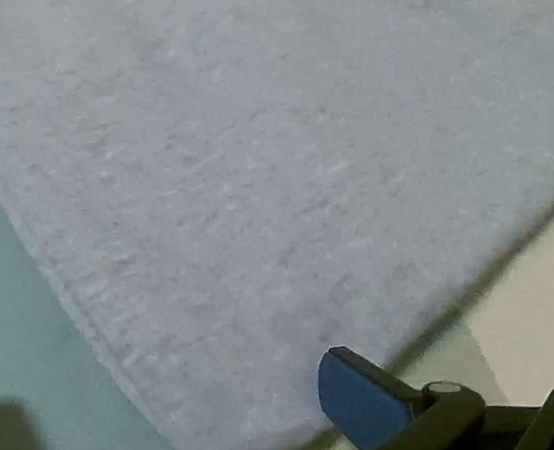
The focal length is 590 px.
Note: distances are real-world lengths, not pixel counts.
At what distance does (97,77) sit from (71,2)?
50mm

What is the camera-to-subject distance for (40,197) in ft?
0.53

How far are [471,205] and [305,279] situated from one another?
0.06m

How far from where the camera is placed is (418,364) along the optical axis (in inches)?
6.77

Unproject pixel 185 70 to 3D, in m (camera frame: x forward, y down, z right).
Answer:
(0.200, -0.054, -0.031)

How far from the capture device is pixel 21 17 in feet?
0.68

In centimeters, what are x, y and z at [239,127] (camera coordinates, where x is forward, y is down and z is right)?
(18.8, -3.1, -1.2)

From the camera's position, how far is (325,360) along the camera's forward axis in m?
0.13

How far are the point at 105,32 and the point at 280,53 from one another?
2.60 inches

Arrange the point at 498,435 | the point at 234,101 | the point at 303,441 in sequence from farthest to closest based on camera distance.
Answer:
the point at 234,101 > the point at 303,441 > the point at 498,435

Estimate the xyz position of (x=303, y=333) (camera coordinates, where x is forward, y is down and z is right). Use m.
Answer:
(0.153, 0.028, 0.007)

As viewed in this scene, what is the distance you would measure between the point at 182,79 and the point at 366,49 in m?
0.07

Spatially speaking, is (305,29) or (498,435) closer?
(498,435)

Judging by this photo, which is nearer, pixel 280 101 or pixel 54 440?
pixel 54 440

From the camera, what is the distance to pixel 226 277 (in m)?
0.16

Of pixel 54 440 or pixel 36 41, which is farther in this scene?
pixel 36 41

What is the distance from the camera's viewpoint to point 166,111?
0.19 meters

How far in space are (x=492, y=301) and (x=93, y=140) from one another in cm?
14.0

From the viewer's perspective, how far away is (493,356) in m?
0.18

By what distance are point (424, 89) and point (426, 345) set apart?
0.308 ft

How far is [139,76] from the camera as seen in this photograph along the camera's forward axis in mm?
196

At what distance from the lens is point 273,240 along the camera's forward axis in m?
0.17

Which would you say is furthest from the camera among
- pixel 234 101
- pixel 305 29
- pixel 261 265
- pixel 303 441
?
pixel 305 29
